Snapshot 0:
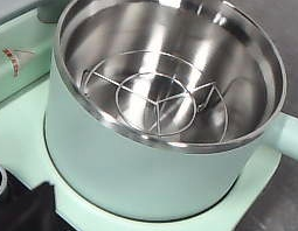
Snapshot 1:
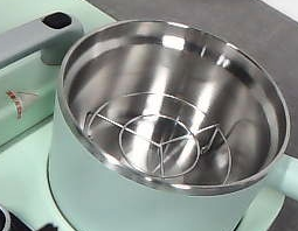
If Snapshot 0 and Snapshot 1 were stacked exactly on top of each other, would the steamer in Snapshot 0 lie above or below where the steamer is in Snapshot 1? above
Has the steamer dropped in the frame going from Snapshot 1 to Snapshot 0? no
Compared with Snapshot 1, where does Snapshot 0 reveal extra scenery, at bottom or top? bottom
